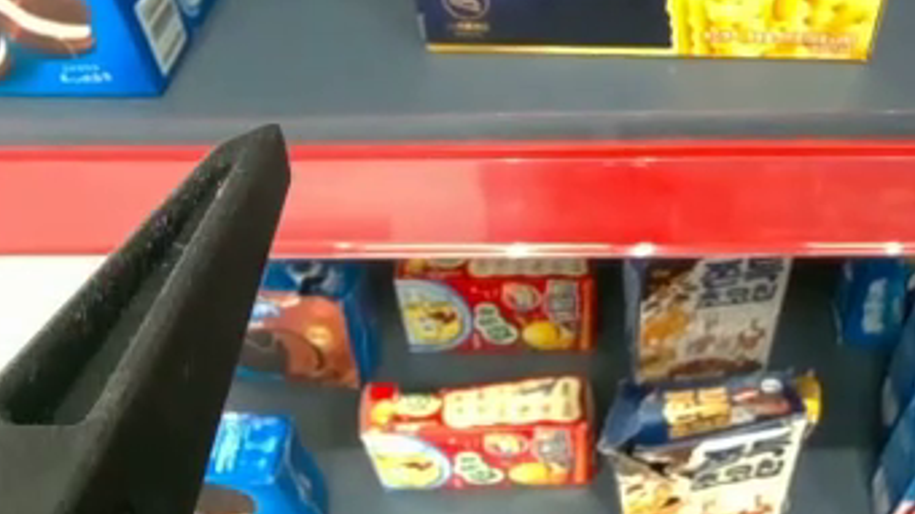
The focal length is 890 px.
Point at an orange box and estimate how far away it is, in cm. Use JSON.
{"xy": [491, 437], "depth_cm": 60.9}
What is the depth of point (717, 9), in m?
0.316
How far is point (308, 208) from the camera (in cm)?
31.6
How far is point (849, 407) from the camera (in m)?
0.692
